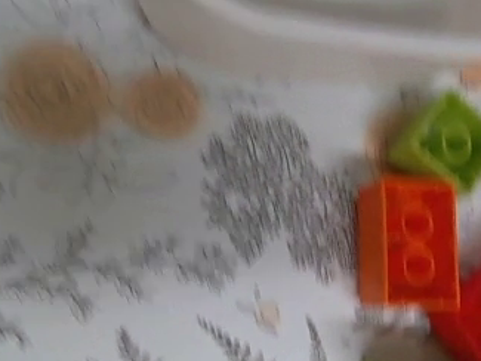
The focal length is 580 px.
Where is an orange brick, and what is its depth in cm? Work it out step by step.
Position in the image: (407, 241)
Endpoints: (407, 175), (407, 306)
Size in the image = 306 − 175 = 131 px
True size ≈ 4.9 cm
Distance = focal length × true size ÷ size in the image = 580 × 4.9 ÷ 131 = 21.7 cm
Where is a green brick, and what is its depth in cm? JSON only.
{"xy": [449, 141], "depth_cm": 23.1}
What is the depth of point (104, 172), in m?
0.214
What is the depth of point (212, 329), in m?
0.216
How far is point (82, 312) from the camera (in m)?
0.206
